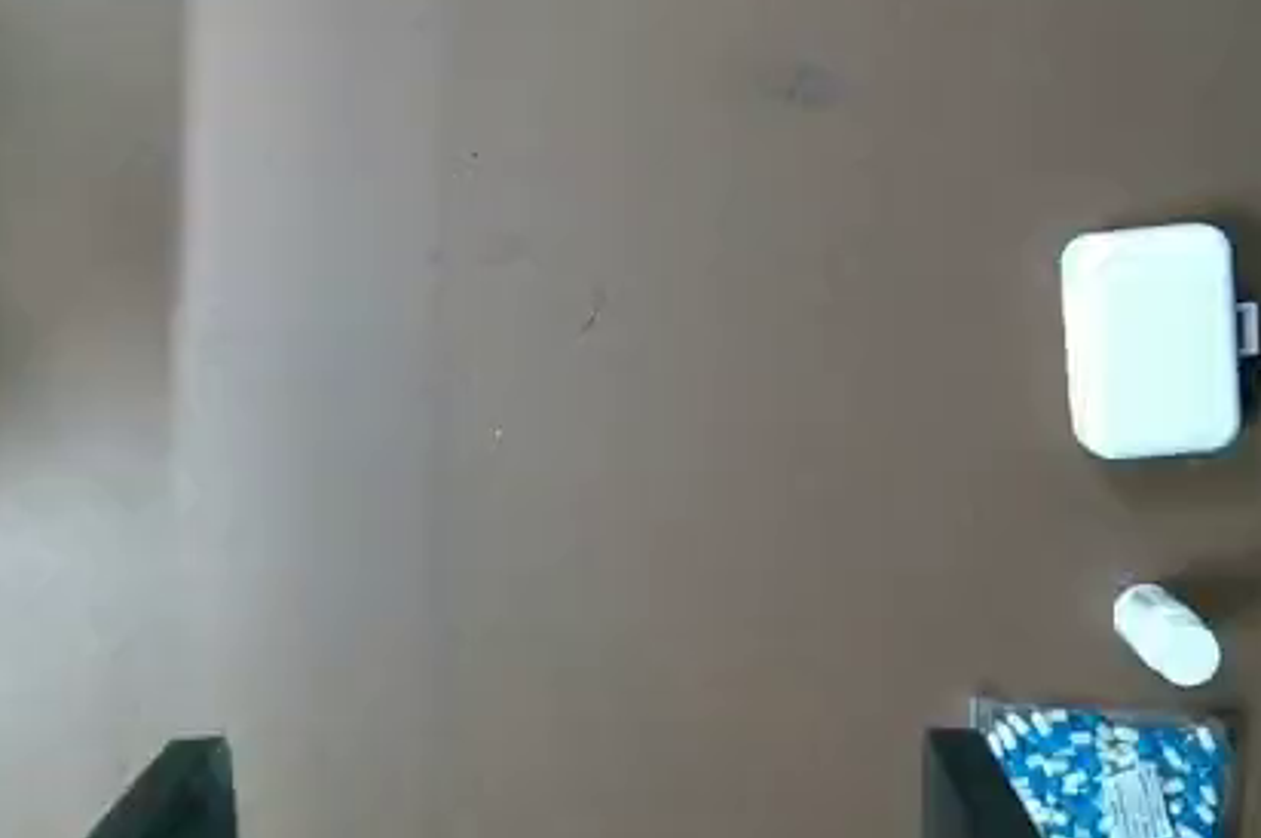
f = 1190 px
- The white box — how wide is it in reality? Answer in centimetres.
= 7.7
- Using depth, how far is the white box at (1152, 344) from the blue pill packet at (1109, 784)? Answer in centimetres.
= 23.1
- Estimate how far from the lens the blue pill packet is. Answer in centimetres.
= 60.0
